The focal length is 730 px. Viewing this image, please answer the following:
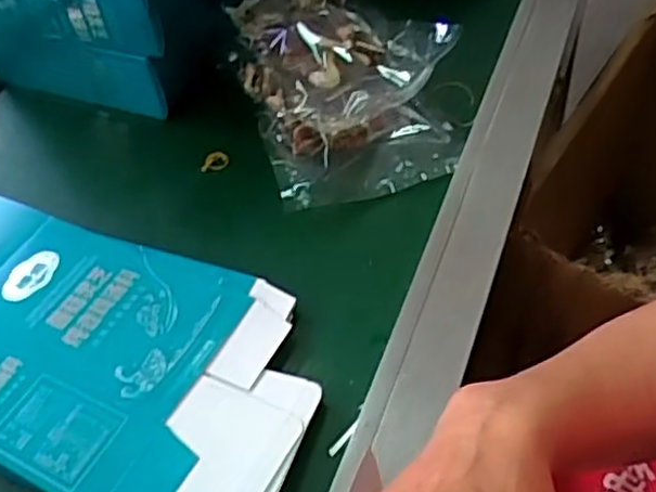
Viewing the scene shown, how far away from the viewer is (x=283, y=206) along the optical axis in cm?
66.3

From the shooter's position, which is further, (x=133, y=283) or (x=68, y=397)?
(x=133, y=283)

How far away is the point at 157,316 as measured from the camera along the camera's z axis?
0.582 m

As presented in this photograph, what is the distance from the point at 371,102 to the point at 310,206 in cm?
11.4

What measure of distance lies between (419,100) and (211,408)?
0.350m

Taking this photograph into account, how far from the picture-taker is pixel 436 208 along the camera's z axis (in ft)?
2.113

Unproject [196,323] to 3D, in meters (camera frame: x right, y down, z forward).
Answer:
(-0.104, 0.061, 0.576)

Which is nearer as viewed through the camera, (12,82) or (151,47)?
(151,47)

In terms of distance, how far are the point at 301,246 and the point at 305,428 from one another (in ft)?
0.569

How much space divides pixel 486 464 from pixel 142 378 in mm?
330

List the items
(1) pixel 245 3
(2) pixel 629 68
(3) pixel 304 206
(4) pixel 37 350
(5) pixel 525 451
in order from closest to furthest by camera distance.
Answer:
(5) pixel 525 451 → (4) pixel 37 350 → (3) pixel 304 206 → (1) pixel 245 3 → (2) pixel 629 68

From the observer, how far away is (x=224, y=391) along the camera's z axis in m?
0.533

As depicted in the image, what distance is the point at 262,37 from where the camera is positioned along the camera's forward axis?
709 millimetres

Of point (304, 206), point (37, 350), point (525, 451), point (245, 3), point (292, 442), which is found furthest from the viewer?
point (245, 3)

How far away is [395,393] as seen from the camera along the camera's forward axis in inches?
20.23

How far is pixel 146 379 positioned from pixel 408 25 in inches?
16.68

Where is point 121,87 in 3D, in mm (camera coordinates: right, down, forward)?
(-211, -162, 748)

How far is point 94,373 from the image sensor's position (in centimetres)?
54.8

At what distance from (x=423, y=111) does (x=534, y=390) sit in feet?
1.396

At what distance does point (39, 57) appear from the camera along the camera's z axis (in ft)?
2.481

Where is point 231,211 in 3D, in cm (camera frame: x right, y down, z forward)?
(-9.1, -3.2, 68.4)

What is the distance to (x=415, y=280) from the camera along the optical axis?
0.583 metres

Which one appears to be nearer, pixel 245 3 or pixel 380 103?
pixel 380 103
